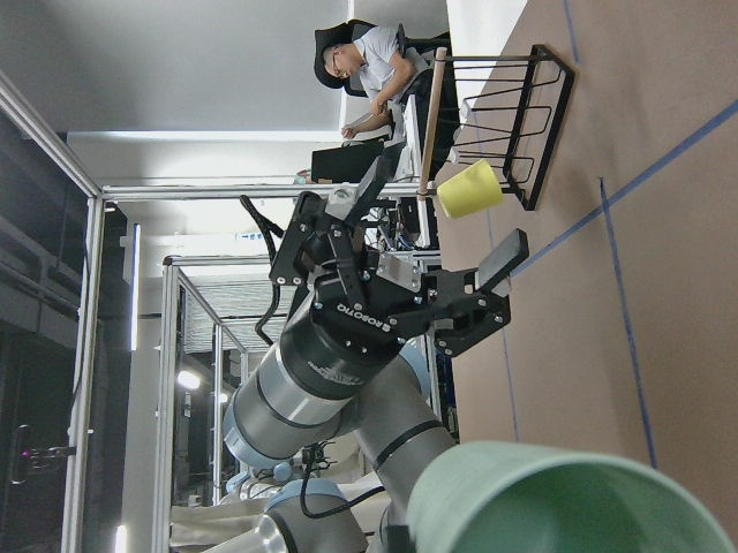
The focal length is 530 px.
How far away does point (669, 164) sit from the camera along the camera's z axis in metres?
0.548

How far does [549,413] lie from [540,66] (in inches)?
21.48

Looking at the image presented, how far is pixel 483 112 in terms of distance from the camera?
1.094 m

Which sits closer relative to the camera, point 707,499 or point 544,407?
point 707,499

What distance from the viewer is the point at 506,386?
103.7 centimetres

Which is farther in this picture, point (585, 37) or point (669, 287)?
point (585, 37)

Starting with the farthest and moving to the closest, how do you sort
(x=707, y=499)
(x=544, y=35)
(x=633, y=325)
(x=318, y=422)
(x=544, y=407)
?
(x=544, y=407) > (x=544, y=35) > (x=633, y=325) > (x=707, y=499) > (x=318, y=422)

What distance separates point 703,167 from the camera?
49.9cm

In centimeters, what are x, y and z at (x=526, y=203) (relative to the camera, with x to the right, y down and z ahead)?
(26.1, -12.0, 89.3)

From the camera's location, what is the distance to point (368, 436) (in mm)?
534

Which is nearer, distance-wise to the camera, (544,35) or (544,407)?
(544,35)

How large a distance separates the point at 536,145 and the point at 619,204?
0.800ft

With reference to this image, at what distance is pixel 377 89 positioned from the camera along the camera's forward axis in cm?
316.3

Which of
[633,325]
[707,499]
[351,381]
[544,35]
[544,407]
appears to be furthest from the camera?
[544,407]

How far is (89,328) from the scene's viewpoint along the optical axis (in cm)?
131.0

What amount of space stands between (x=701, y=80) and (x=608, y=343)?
325 mm

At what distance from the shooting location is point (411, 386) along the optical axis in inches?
22.22

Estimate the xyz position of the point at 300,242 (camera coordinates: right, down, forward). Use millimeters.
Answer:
(-53, -24, 404)

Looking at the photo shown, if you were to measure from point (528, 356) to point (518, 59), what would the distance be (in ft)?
1.587

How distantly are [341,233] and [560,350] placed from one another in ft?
1.758

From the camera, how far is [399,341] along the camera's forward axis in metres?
0.418

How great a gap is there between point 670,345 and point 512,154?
47.9 cm

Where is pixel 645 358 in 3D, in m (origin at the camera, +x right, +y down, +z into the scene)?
(0.311, 0.095, 0.603)
